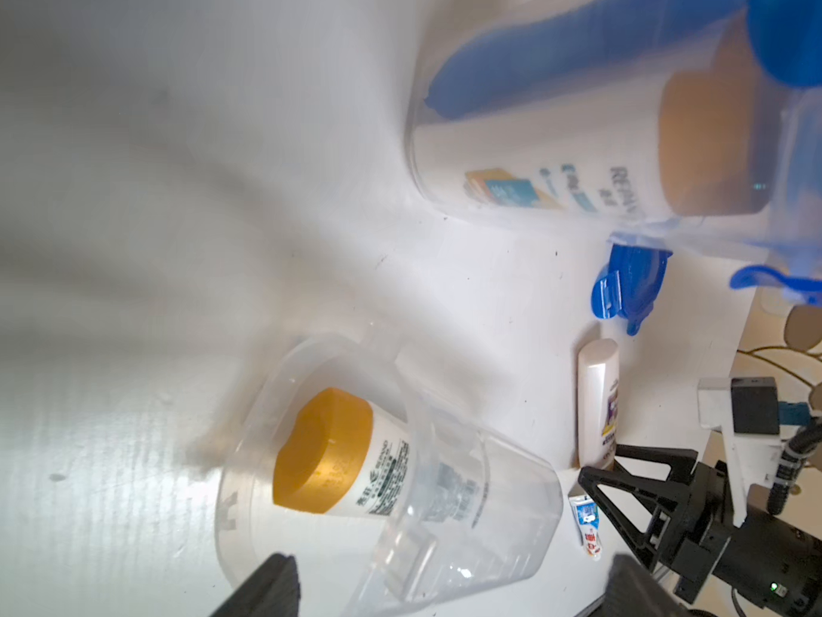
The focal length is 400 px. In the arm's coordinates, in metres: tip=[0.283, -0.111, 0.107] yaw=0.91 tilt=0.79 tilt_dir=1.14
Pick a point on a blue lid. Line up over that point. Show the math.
Blue lid: pixel (627, 287)
Spot straight below the gripper: (327, 466)
Gap right in the picture ~ 0.267 m
Gap up in the picture ~ 0.024 m
Picture right, in the arm's axes = (cos(yaw), sin(yaw)) = (cos(0.91), sin(0.91)) = (0.614, 0.790)
Picture up, in the arm's axes = (-sin(yaw), cos(yaw)) = (-0.790, 0.614)
Move = gap right * picture right + gap up * picture up = 0.267 * (0.614, 0.790) + 0.024 * (-0.790, 0.614) = (0.145, 0.226) m
New position = tip + move = (0.283, -0.111) + (0.145, 0.226) = (0.428, 0.115) m
Length of the move = sqrt(0.145**2 + 0.226**2) = 0.269 m
Lined up before the move (within 0.02 m)? 0.269 >= 0.02, so no
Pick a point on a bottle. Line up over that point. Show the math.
Bottle: pixel (599, 353)
Spot straight below the gripper: (327, 466)
Gap right in the picture ~ 0.228 m
Gap up in the picture ~ -0.018 m (measured parallel to the ground, though from here the point appears above the landing spot)
Picture right, in the arm's axes = (cos(yaw), sin(yaw)) = (cos(0.91), sin(0.91)) = (0.614, 0.790)
Picture up, in the arm's axes = (-sin(yaw), cos(yaw)) = (-0.790, 0.614)
Move = gap right * picture right + gap up * picture up = 0.228 * (0.614, 0.790) + (-0.018) * (-0.790, 0.614) = (0.154, 0.169) m
New position = tip + move = (0.283, -0.111) + (0.154, 0.169) = (0.437, 0.058) m
Length of the move = sqrt(0.154**2 + 0.169**2) = 0.229 m
Lined up before the move (within 0.02 m)? 0.229 >= 0.02, so no
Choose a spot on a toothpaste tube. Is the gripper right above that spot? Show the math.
Toothpaste tube: pixel (583, 504)
Spot straight below the gripper: (327, 466)
Gap right in the picture ~ 0.250 m
Gap up in the picture ~ -0.162 m
Picture right, in the arm's axes = (cos(yaw), sin(yaw)) = (cos(0.91), sin(0.91)) = (0.614, 0.790)
Picture up, in the arm's axes = (-sin(yaw), cos(yaw)) = (-0.790, 0.614)
Move = gap right * picture right + gap up * picture up = 0.250 * (0.614, 0.790) + (-0.162) * (-0.790, 0.614) = (0.281, 0.098) m
New position = tip + move = (0.283, -0.111) + (0.281, 0.098) = (0.564, -0.013) m
Length of the move = sqrt(0.281**2 + 0.098**2) = 0.298 m
Lined up (within 0.02 m)? 0.298 >= 0.02, so no
